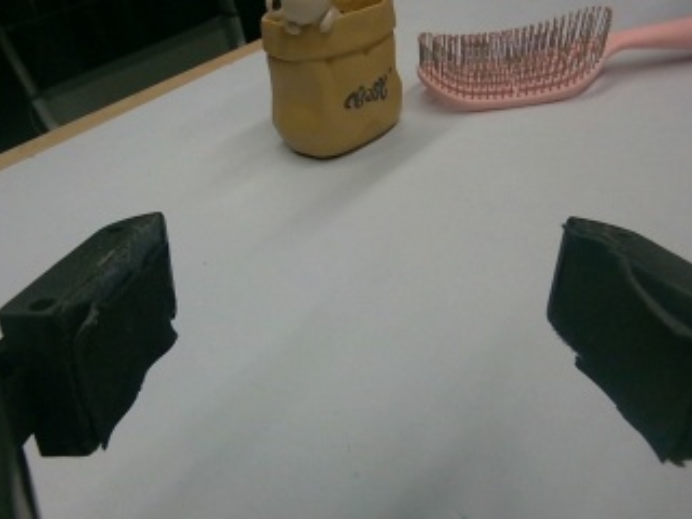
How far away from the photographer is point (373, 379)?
168 mm

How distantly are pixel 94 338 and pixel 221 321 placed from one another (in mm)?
131

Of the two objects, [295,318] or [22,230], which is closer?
[295,318]

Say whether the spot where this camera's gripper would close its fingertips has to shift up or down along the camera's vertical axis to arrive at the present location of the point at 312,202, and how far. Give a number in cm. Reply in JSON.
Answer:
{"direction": "up", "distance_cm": 3.4}

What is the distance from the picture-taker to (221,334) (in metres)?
0.20

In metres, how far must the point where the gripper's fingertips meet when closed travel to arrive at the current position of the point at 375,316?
0.08

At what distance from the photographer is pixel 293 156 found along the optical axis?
30.1 centimetres

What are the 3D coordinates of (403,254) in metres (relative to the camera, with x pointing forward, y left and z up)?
(0.216, -0.026, 0.002)

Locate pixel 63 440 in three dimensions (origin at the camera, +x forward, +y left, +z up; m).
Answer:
(0.070, 0.043, -0.028)

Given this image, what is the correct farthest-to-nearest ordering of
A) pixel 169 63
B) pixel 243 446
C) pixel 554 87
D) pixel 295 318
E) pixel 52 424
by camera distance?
pixel 169 63
pixel 554 87
pixel 295 318
pixel 243 446
pixel 52 424

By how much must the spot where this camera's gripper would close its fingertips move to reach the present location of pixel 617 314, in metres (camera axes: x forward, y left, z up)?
(-0.030, -0.041, -0.007)

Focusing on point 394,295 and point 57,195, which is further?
point 57,195

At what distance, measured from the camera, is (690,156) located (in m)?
0.24

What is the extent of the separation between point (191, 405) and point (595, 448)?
0.13 metres

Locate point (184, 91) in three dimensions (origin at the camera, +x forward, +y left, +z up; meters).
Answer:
(0.427, 0.149, 0.155)

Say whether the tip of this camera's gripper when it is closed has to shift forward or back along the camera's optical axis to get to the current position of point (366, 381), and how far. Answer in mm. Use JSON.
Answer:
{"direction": "forward", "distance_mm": 56}

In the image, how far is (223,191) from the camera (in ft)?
0.93

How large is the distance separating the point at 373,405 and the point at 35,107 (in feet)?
5.49

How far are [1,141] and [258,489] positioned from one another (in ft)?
5.50

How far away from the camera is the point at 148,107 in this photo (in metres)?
0.41

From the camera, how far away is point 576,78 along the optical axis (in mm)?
303

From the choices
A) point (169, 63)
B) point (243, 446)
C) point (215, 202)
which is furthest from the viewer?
point (169, 63)

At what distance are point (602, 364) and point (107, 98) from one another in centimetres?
185.2

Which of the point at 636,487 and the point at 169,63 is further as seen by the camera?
the point at 169,63

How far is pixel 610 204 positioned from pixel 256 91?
292 mm

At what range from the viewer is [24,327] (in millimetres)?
64

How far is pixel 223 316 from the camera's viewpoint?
20.2cm
